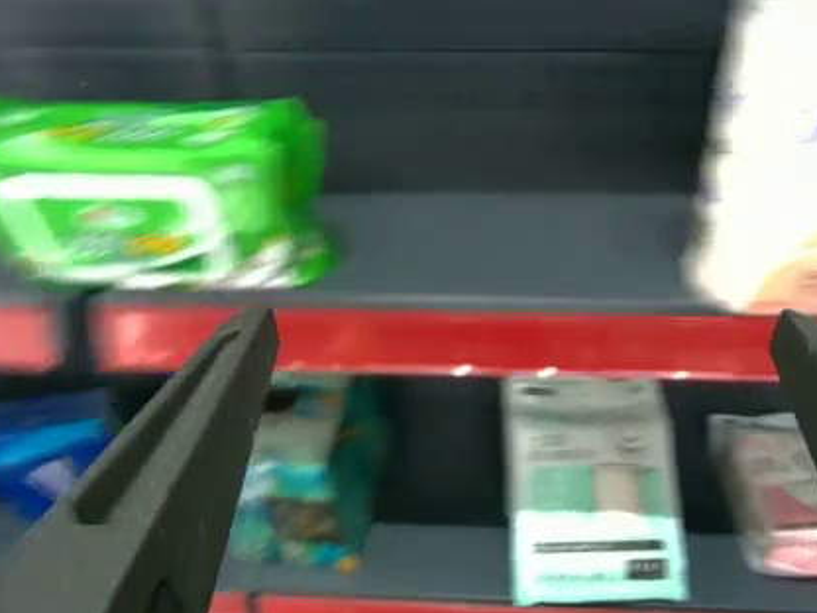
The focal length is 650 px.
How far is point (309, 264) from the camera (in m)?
0.41
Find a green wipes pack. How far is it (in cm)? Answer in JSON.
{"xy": [124, 193], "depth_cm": 35.0}
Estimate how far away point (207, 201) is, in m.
0.35
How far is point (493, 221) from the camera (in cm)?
46.6
